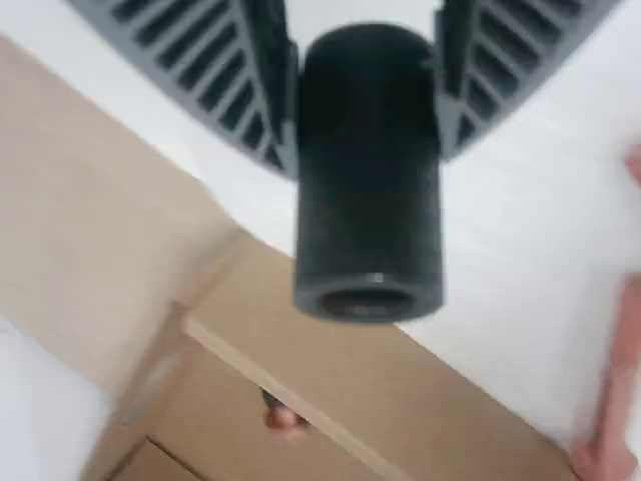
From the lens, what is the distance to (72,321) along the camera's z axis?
9.29 inches

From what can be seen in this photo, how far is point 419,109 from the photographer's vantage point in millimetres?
116

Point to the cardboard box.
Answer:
(421,400)

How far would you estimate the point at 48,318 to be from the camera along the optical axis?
235 millimetres

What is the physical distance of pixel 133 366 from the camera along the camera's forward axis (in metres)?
0.23

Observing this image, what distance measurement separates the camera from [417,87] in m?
0.12

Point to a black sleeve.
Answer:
(368,191)

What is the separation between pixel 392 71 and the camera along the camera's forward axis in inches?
4.56
